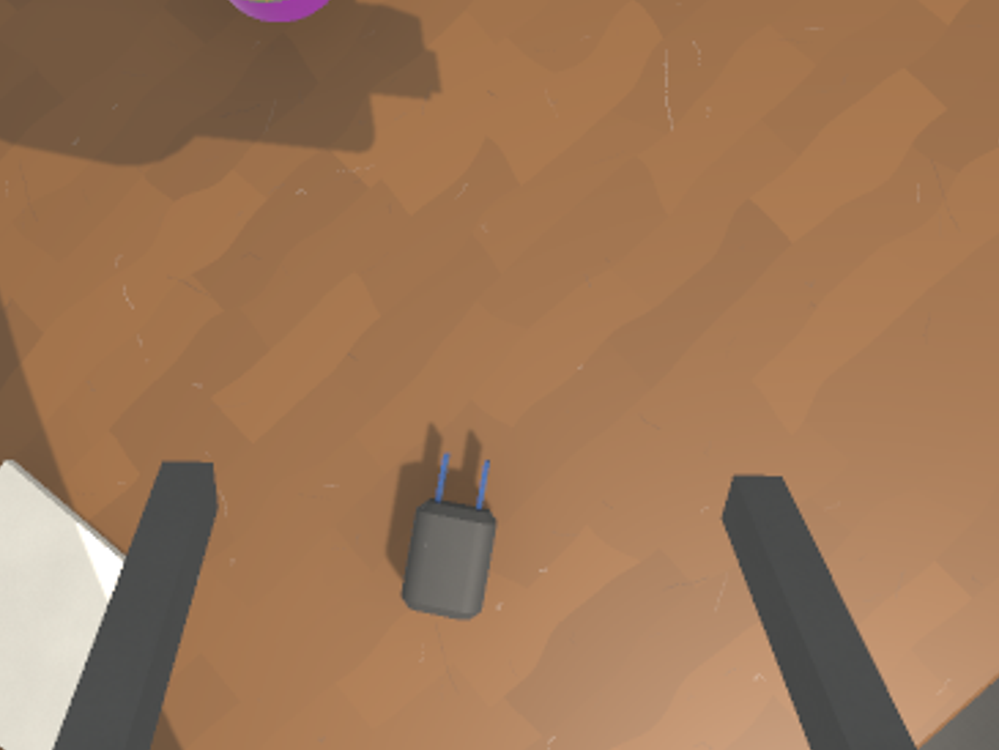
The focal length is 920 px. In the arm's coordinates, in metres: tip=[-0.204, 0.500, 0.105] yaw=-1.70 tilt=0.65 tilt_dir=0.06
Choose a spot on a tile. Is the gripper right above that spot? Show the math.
Tile: pixel (9, 611)
Going straight down, the gripper lands at: (507, 452)
Gap right in the picture ≈ -0.161 m
Gap up in the picture ≈ -0.056 m
Picture right, in the arm's axes = (cos(yaw), sin(yaw)) = (cos(-1.70), sin(-1.70)) = (-0.129, -0.992)
Picture up, in the arm's axes = (-sin(yaw), cos(yaw)) = (0.992, -0.129)
Move = gap right × picture right + gap up × picture up = -0.161 × (-0.129, -0.992) + (-0.056) × (0.992, -0.129) = (-0.035, 0.167) m
Goal = tip + move = (-0.204, 0.500) + (-0.035, 0.167) = (-0.239, 0.667) m
Distance to move = √((-0.035)² + 0.167²) = 0.171 m
Lined up (within 0.02 m)? 0.171 ≥ 0.02, so no
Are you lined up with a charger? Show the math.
Charger: pixel (450, 554)
Going straight down, the gripper lands at: (507, 452)
Gap right in the picture ≈ -0.015 m
Gap up in the picture ≈ -0.029 m
Picture right, in the arm's axes = (cos(yaw), sin(yaw)) = (cos(-1.70), sin(-1.70)) = (-0.129, -0.992)
Picture up, in the arm's axes = (-sin(yaw), cos(yaw)) = (0.992, -0.129)
Move = gap right × picture right + gap up × picture up = -0.015 × (-0.129, -0.992) + (-0.029) × (0.992, -0.129) = (-0.027, 0.019) m
Goal = tip + move = (-0.204, 0.500) + (-0.027, 0.019) = (-0.231, 0.519) m
Distance to move = √((-0.027)² + 0.019²) = 0.033 m
Lined up (within 0.02 m)? 0.033 ≥ 0.02, so no
